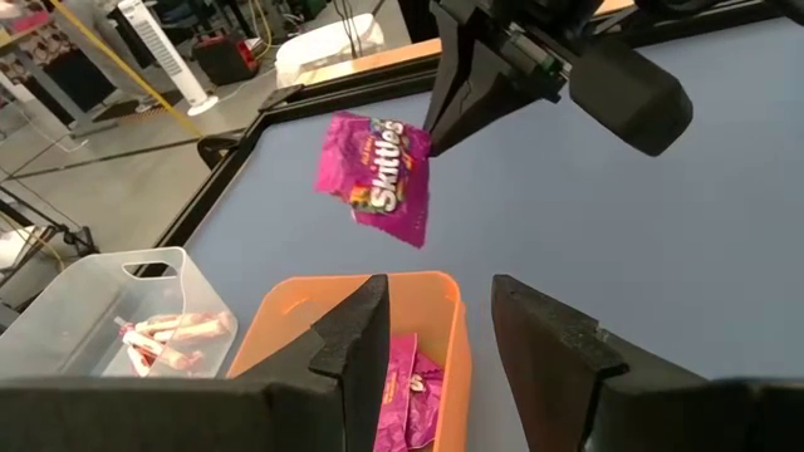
**Question:** Vector, fingertips to the magenta packet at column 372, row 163, camera axes x right, y down, z forward, cm.
**Answer:** -2.7, -5.4, 10.8

